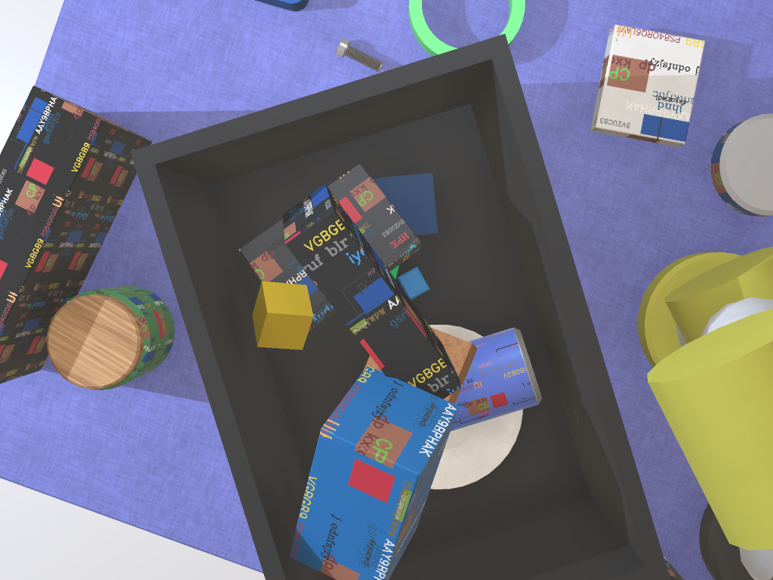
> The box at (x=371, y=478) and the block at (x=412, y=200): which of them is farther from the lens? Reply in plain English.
Between the box at (x=371, y=478) and the block at (x=412, y=200), the more distant from the lens is the block.
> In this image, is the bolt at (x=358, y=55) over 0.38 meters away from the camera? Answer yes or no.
Yes.
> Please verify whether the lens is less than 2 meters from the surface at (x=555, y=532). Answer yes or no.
Yes.
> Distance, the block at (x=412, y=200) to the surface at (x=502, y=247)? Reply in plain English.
A string stretched from the block at (x=412, y=200) to the surface at (x=502, y=247) would measure 0.100 meters.
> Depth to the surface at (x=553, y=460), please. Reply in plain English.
The surface at (x=553, y=460) sits 0.931 meters from the camera.
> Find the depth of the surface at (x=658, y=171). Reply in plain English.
The distance from the camera to the surface at (x=658, y=171) is 0.923 meters.
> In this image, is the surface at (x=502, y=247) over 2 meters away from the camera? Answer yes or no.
No.
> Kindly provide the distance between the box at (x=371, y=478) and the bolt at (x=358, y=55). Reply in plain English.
The segment joining the box at (x=371, y=478) and the bolt at (x=358, y=55) has a length of 0.396 meters.
